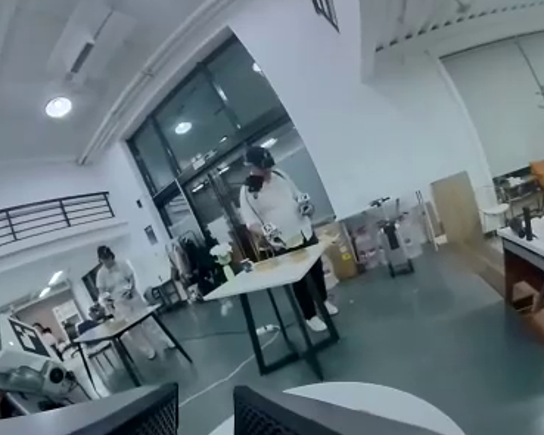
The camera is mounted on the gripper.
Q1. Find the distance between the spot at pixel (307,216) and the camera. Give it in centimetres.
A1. Somewhere near 184.6 cm.

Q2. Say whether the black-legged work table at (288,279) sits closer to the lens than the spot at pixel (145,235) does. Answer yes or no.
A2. yes

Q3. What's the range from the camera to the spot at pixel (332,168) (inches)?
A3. About 134.2 in.

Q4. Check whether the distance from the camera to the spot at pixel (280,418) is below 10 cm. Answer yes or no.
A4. yes

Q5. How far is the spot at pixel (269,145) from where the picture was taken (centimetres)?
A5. Looks like 392.2 cm.

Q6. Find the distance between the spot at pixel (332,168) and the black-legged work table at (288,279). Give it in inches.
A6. Estimated: 105.3 in.

